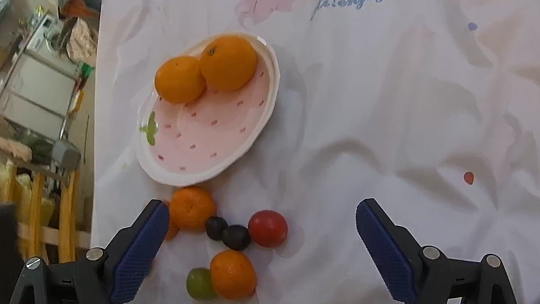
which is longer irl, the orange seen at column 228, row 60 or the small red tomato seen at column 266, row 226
orange
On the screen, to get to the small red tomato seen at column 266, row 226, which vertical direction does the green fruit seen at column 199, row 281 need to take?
up
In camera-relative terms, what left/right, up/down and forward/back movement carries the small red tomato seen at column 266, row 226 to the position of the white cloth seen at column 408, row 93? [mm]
116 right, then 103 up, then 3 back
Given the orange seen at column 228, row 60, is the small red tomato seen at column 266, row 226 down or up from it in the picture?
down
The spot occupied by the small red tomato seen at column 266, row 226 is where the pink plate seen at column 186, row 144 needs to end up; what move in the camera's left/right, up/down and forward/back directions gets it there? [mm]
92 right, then 58 down, then 100 back
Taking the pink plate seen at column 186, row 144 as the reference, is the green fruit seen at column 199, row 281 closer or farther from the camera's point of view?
closer
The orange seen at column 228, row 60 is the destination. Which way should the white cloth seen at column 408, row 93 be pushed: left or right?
left
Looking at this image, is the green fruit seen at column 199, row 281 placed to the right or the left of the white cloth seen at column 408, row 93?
left
